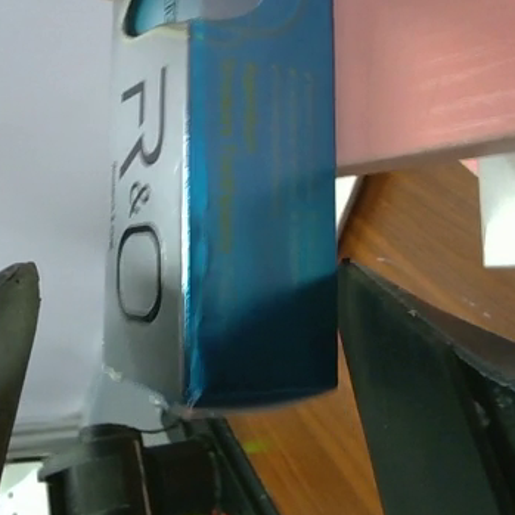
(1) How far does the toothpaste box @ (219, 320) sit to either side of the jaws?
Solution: 0.8 cm right.
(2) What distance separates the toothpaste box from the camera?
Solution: 12.5 cm.
